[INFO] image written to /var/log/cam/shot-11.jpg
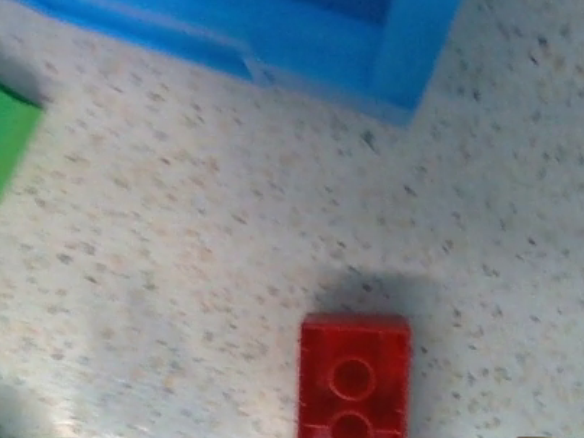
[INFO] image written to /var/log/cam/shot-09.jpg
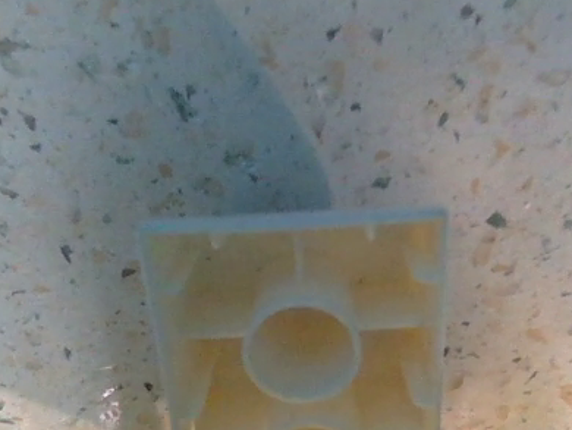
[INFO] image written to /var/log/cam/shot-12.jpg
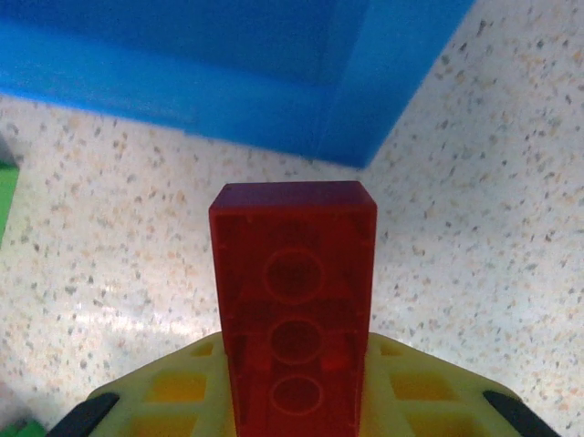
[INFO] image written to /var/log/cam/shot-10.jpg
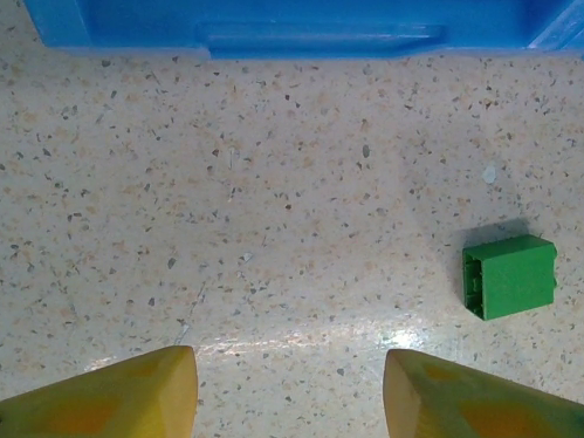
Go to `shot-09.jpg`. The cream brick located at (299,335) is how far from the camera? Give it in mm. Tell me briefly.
Estimated at 76 millimeters.

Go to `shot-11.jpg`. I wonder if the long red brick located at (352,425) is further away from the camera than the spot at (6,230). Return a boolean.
false

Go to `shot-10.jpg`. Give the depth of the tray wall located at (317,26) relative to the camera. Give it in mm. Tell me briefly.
Close to 128 millimeters.

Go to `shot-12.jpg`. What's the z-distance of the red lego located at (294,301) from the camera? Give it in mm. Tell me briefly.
Estimated at 76 millimeters.

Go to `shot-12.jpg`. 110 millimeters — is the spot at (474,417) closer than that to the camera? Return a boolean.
true

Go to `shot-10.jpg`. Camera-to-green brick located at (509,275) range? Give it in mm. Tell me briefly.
Estimated at 212 millimeters.

